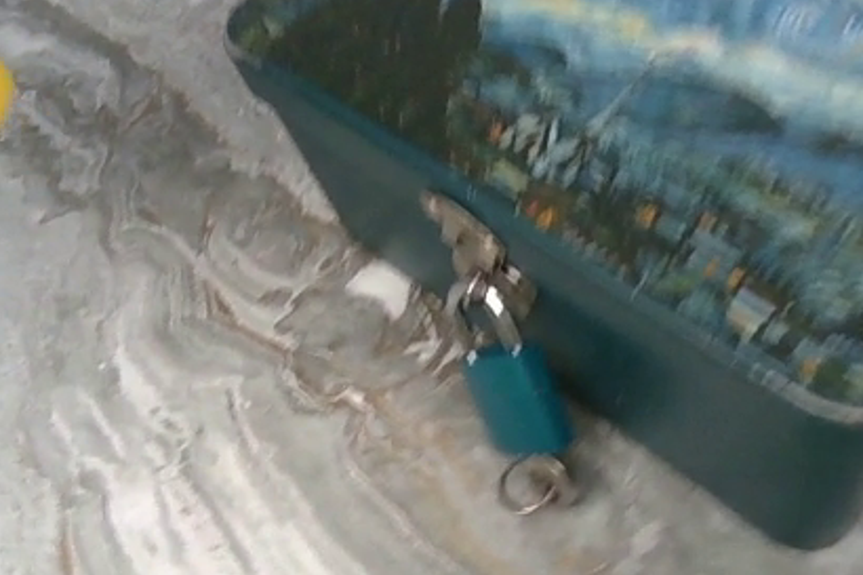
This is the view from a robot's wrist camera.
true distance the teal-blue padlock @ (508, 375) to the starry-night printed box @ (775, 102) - 77 millimeters
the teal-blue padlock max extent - 42 millimeters
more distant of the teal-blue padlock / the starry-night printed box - The teal-blue padlock
